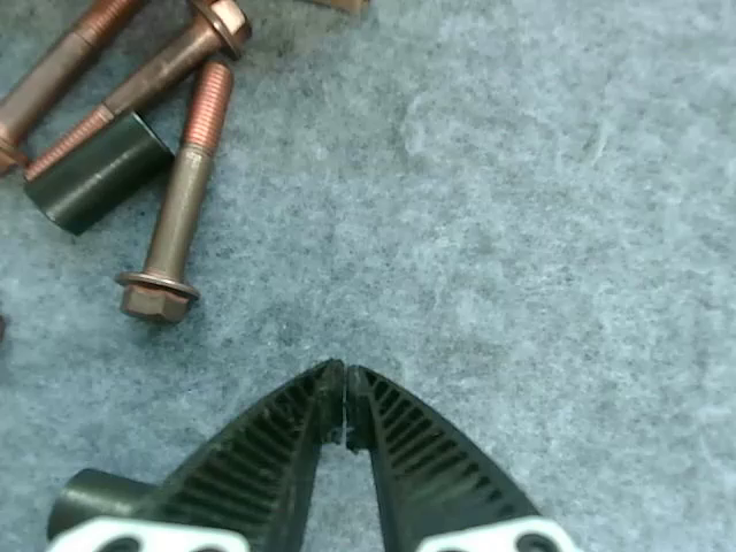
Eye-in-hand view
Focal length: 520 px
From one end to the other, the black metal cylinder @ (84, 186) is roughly 3.4 centimeters.
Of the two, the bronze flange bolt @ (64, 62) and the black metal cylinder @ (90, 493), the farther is the bronze flange bolt.
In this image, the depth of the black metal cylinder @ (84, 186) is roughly 13.4 centimeters.
